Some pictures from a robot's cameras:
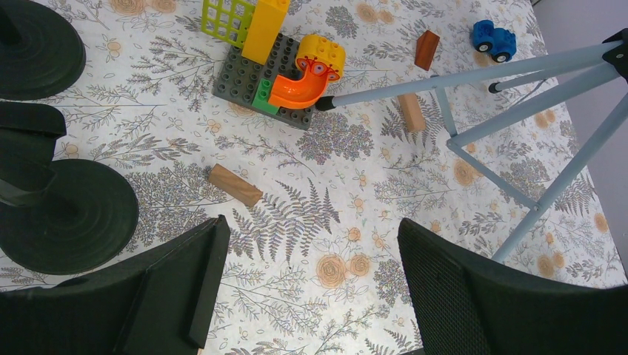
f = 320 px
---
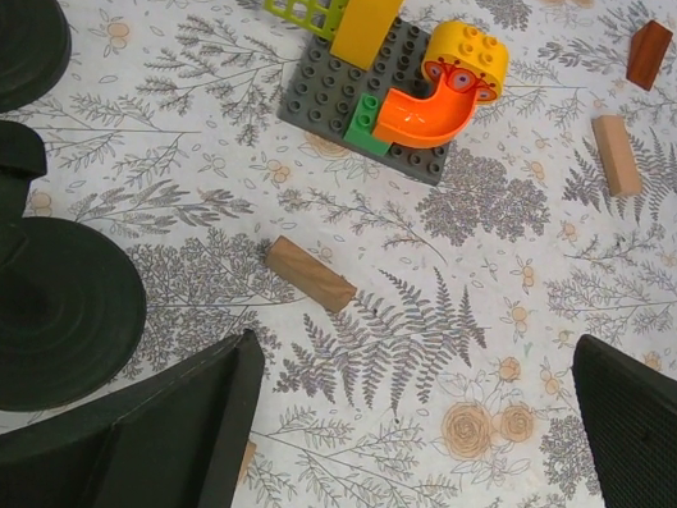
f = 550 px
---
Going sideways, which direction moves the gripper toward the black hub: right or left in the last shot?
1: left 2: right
1

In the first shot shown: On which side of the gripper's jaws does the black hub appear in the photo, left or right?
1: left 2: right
1

